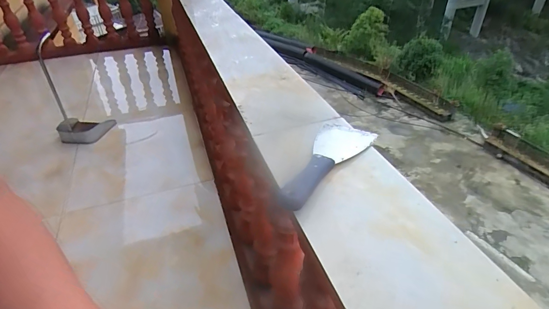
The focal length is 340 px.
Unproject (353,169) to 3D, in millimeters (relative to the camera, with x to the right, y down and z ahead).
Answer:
(113, 22, 482)

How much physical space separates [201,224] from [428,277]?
4.224 ft

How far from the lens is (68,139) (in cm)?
199.4

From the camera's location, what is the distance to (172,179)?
7.479ft

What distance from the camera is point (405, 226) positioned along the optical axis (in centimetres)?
39.5

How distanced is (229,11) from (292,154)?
0.976 metres

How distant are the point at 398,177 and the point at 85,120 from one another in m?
2.314

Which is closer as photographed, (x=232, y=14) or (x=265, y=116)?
(x=265, y=116)

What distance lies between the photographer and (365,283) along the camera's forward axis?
0.336 meters

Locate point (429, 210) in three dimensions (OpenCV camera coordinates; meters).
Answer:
(0.188, 0.068, 0.408)

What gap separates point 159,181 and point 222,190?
2.981 feet

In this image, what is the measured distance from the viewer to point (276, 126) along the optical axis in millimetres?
596

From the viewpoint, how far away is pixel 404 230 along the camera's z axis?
39.1 centimetres

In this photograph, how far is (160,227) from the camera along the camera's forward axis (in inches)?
61.79

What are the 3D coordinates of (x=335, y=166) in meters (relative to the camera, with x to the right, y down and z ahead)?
(0.088, 0.017, 0.483)

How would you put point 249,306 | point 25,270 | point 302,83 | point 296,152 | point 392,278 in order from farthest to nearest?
point 249,306, point 302,83, point 296,152, point 392,278, point 25,270

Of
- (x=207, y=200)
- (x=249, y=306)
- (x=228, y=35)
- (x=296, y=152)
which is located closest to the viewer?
(x=296, y=152)

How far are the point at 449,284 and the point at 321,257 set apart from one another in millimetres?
127

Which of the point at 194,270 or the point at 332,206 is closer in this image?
the point at 332,206

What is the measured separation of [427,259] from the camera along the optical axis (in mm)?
353

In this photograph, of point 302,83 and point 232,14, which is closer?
point 302,83

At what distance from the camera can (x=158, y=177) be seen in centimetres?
234.3

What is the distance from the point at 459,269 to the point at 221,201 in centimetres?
131.3
